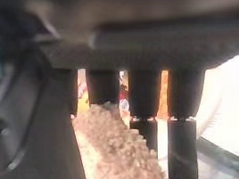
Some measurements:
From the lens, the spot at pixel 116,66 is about 78 mm away.
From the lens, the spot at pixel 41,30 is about 56 mm away.
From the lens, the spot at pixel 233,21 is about 58 mm away.
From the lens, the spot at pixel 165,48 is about 66 mm away.
